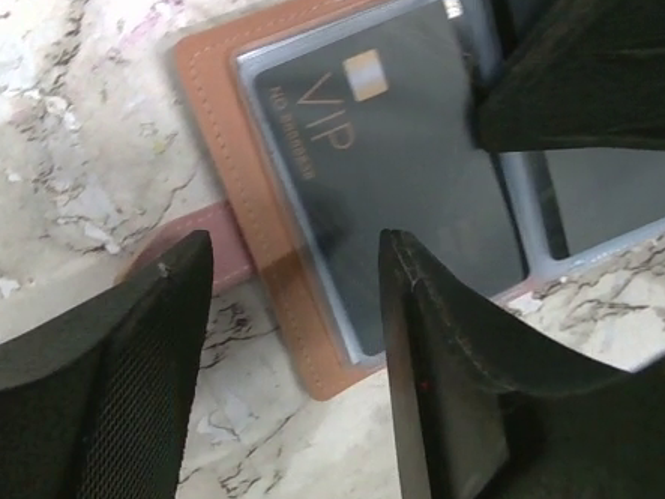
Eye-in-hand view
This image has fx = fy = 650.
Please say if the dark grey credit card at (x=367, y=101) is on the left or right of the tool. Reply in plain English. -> Horizontally, the dark grey credit card at (x=367, y=101) is offset from the gripper to the right.
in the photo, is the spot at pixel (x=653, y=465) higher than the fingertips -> No.
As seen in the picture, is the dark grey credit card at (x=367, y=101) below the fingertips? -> No.
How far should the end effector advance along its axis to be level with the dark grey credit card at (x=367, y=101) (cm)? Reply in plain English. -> For the fingertips to be even with the dark grey credit card at (x=367, y=101), the arm must advance 3.7 centimetres.
